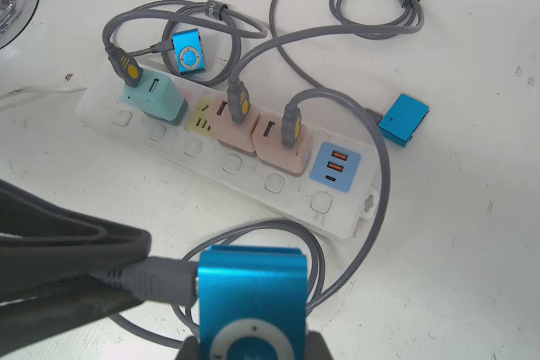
Along the camera's viewing axis, the plug is 9.3 centimeters out.
Based on the photo, the length of the plug is estimated at 3.2 centimeters.
